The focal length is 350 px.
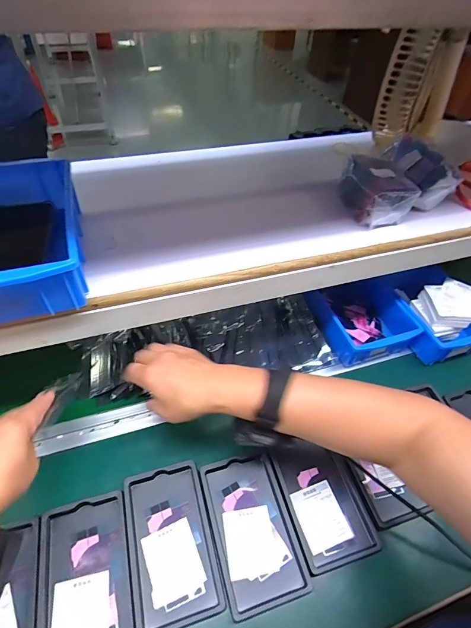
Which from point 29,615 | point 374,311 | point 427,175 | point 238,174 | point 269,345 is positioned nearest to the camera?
point 29,615

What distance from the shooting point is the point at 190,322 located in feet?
2.035

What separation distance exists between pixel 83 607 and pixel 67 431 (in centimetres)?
20.6

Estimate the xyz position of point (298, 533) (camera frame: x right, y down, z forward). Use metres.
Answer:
(0.075, 0.261, 0.420)

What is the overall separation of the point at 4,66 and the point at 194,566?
141.7 cm

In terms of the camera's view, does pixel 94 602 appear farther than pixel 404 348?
No

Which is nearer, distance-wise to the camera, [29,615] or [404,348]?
[29,615]

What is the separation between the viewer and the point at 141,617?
1.199 feet

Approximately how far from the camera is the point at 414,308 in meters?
0.597

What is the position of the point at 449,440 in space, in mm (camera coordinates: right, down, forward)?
(187, 110, 308)

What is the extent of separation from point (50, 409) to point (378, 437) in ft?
1.167

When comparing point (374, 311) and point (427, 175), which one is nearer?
point (427, 175)

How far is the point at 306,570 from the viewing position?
0.397 meters

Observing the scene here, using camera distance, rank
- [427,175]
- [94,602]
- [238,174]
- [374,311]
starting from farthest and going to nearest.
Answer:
[238,174] > [374,311] > [427,175] > [94,602]

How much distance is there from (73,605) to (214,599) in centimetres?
17.5

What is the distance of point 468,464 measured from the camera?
0.961 feet

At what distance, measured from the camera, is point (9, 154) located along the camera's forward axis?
1.236 metres

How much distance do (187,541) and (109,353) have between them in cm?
29.0

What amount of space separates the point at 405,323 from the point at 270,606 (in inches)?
17.63

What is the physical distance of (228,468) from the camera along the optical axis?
485 millimetres

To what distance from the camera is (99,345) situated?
575 mm

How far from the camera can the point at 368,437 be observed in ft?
1.160

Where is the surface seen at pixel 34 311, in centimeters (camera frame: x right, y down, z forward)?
(-18.7, -0.2, 32.8)
